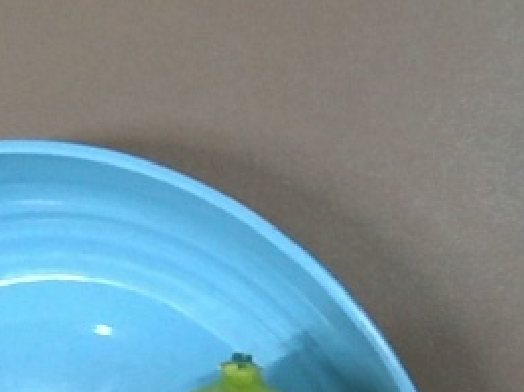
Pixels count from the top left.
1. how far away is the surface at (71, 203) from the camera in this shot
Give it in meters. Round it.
0.18 m
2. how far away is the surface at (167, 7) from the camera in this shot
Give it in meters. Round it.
0.19 m
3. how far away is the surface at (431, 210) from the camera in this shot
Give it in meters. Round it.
0.18 m
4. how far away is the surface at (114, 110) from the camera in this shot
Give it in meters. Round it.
0.19 m
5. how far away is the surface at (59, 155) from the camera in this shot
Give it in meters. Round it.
0.17 m
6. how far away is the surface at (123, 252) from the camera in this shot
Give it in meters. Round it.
0.18 m
